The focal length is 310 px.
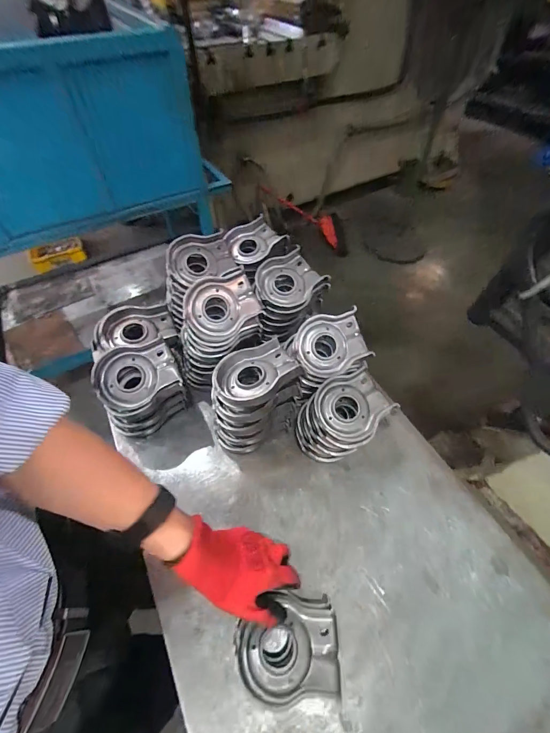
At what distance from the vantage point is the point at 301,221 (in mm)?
2225

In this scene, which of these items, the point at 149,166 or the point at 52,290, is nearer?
the point at 149,166

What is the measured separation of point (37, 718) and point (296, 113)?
8.375ft

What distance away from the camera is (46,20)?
1379 millimetres

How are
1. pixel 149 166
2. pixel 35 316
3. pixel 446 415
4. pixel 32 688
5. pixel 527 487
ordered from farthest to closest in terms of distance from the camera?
pixel 35 316
pixel 446 415
pixel 149 166
pixel 527 487
pixel 32 688

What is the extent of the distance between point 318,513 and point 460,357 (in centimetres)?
132.5

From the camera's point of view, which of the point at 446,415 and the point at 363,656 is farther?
the point at 446,415

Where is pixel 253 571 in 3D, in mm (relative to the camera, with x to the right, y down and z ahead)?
(-24, 228, 349)

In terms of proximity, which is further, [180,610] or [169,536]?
[180,610]

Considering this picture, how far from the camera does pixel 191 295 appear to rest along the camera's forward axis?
1.751 ft

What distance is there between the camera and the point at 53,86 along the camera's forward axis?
2.733 ft

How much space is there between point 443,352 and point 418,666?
1381mm

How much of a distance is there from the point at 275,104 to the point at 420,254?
128.2 centimetres

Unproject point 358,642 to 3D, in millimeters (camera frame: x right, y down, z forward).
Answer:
(111, 368, 418)

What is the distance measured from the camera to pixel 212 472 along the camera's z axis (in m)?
0.542

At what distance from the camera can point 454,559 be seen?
46.8 cm

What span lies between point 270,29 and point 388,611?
261.5 cm

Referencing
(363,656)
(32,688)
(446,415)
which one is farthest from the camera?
(446,415)

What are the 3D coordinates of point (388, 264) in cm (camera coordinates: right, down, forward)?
(80.1, -72.1, 221.9)

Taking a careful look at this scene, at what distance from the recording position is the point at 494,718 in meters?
0.371

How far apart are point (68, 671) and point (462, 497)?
56.8cm

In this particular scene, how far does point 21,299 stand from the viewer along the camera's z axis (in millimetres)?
1641

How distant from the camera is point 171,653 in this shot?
0.401 meters
